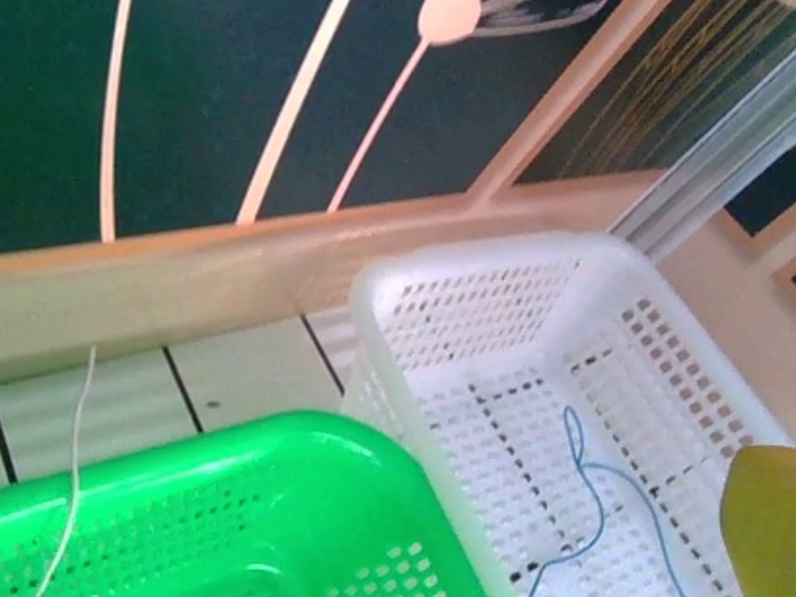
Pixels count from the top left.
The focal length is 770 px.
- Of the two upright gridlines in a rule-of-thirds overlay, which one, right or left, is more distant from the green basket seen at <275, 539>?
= right
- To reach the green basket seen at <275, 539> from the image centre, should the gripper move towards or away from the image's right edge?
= away from
